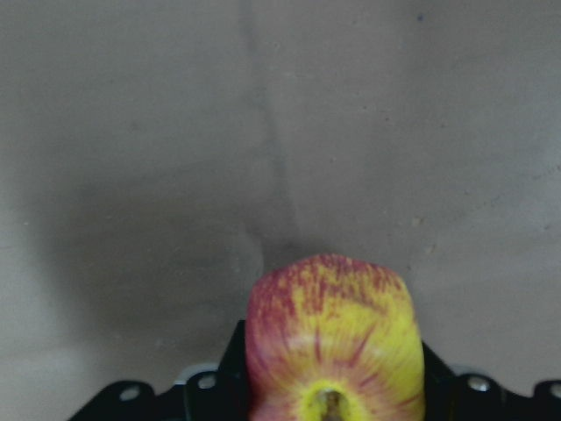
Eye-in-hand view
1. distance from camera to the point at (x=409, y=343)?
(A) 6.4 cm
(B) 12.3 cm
B
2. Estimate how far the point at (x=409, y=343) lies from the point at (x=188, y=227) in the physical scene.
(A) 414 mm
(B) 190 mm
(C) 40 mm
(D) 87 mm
D
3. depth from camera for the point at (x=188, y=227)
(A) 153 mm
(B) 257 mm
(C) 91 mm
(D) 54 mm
A
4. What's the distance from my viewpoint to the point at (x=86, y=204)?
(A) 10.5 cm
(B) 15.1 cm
B
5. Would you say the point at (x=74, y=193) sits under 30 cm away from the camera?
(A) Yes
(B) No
A
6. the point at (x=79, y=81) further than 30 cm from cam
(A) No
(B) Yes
A
